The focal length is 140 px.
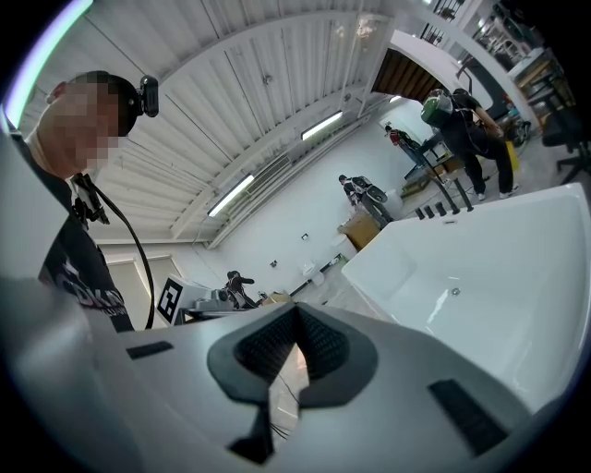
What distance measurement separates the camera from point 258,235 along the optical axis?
3.32m

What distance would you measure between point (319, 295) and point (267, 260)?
1539 mm

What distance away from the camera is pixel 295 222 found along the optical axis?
328.0 cm

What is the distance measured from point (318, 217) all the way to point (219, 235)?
2301mm

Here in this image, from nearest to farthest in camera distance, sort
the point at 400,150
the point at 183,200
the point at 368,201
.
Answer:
the point at 183,200 < the point at 368,201 < the point at 400,150

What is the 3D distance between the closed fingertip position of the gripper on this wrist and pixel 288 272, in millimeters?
3240

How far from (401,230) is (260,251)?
114.31 inches

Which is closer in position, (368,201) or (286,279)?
(368,201)

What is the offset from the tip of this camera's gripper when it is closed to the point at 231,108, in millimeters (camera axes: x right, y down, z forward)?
(-710, -1461, 1087)

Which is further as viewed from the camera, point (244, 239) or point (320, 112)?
point (244, 239)

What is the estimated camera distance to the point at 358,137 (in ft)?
10.61

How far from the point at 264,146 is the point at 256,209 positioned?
1581 mm

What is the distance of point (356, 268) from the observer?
1098 millimetres

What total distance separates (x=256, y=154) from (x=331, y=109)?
1.94 m

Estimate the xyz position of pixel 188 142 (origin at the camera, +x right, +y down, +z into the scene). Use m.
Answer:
(-1.183, -1.006, 1.180)

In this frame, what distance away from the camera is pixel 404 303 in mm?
775

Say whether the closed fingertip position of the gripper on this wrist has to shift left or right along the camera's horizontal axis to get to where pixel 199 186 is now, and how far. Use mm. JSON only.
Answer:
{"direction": "left", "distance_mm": 1454}

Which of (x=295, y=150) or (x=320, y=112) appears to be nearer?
(x=320, y=112)

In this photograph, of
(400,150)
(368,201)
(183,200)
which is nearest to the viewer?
(183,200)

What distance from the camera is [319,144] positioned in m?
3.14

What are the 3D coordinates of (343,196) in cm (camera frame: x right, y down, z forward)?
(119.7, -87.7, 321.8)

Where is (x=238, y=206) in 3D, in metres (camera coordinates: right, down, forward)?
(-1.228, -0.574, 2.929)

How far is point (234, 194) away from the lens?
2197 mm

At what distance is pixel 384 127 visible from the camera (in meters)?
3.13

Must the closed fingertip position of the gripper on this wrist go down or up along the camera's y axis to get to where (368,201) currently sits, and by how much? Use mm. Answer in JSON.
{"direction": "up", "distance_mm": 600}

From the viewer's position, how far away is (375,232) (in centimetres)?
244.3

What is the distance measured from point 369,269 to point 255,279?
2.84m
